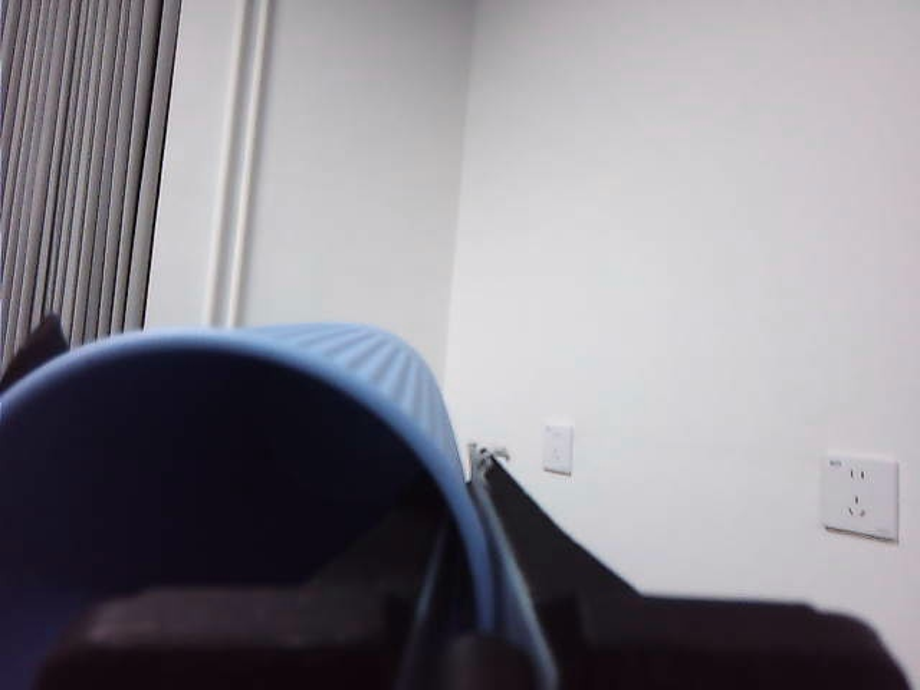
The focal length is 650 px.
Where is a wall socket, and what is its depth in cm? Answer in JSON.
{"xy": [858, 496], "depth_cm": 77.8}
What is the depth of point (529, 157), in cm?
131.9
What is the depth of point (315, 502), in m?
0.186
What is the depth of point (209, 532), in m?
0.152
